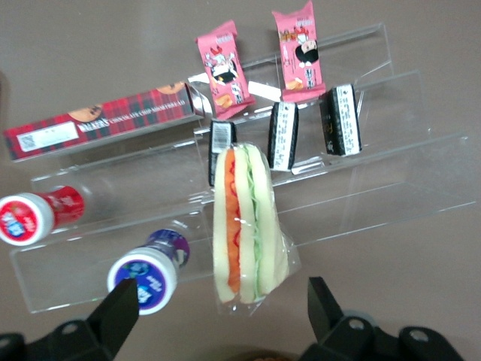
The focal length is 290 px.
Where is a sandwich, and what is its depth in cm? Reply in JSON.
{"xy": [249, 250], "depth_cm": 23.3}
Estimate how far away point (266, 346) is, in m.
0.493
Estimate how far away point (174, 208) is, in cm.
46.6
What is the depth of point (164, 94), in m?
0.340
